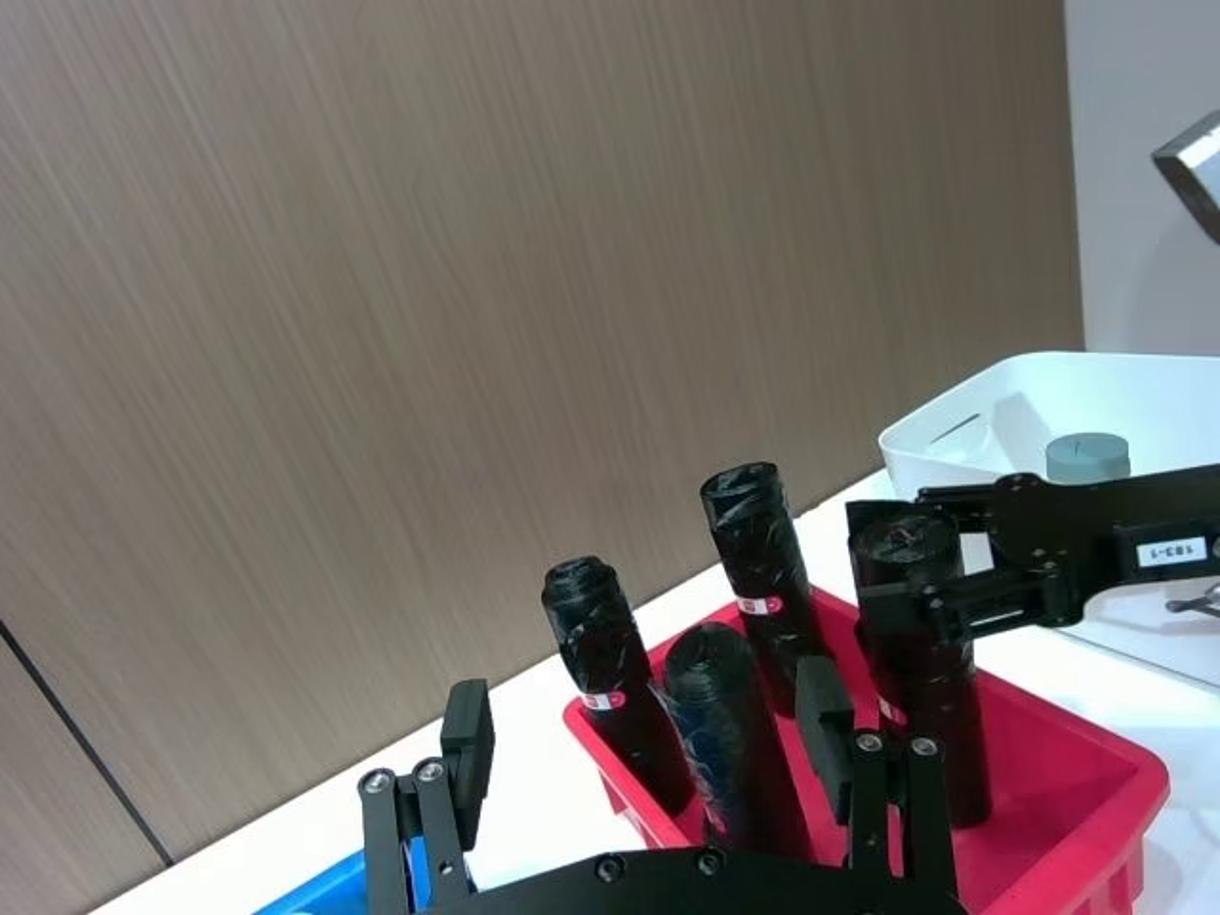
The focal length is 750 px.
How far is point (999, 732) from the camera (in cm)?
36.3
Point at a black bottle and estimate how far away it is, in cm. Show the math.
Location: (591, 618)
Opposite edges: (583, 701), (650, 676)
Apparent size = √((650 - 583)² + (701 - 676)²) = 72 px
True size ≈ 3.8 cm
Depth = focal length × true size / apparent size = 750 × 3.8 / 72 = 39.6 cm
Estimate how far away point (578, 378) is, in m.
0.59
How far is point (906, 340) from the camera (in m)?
0.74
